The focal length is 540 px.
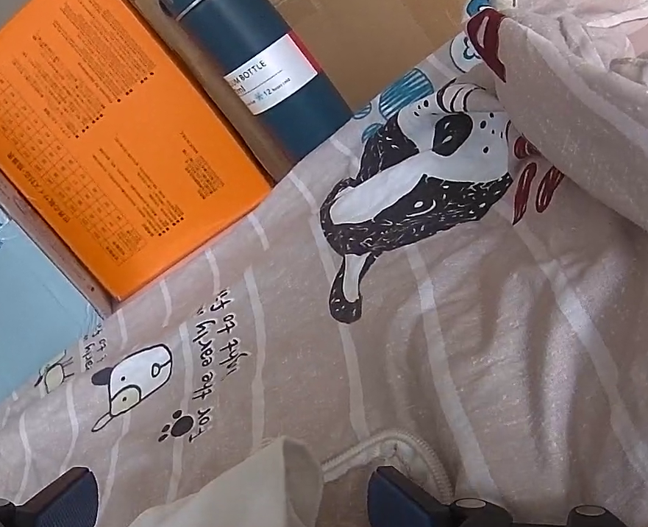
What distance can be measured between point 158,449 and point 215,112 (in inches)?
12.54

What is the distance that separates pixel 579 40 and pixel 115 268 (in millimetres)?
467

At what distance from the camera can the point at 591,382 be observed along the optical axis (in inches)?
4.14

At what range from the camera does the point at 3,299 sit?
44.0 centimetres

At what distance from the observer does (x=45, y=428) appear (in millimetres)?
314

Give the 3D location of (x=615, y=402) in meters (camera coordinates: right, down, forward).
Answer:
(0.060, 0.025, 0.098)

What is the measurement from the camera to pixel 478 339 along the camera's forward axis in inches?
5.94

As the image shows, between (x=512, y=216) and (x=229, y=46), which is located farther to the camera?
(x=229, y=46)

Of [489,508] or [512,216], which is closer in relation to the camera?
[489,508]

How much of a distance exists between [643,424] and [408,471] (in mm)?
79

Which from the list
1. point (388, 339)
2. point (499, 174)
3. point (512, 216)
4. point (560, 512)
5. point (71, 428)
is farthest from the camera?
point (71, 428)

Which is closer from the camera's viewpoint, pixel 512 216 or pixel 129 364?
pixel 512 216

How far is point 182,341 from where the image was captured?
30.5 centimetres

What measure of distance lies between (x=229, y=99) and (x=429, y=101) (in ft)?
0.821

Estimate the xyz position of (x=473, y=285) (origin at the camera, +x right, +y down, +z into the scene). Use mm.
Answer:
(50, 6, 179)

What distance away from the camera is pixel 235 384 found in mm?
255

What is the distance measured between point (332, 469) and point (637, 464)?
10.8 cm

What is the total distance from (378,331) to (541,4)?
170mm

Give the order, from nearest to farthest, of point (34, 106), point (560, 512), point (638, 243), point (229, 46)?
1. point (560, 512)
2. point (638, 243)
3. point (229, 46)
4. point (34, 106)

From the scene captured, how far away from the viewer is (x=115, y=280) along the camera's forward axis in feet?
1.714

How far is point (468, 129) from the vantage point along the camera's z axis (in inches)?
10.76

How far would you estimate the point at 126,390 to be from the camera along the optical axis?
308 millimetres

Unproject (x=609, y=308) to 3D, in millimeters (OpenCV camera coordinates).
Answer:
(64, 8, 111)
